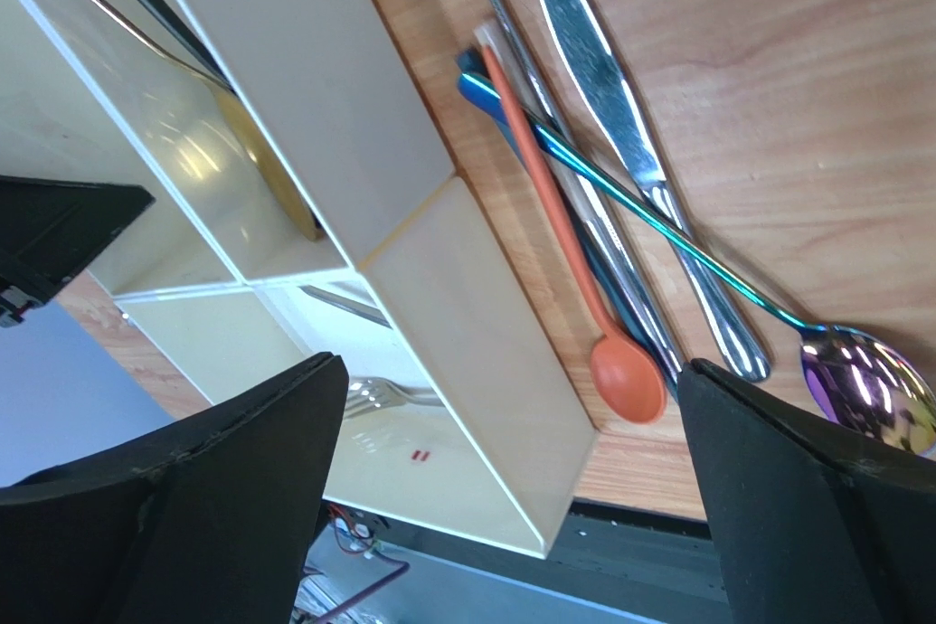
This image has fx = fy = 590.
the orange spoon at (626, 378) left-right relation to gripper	Right
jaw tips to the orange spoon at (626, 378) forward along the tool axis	5.8 cm
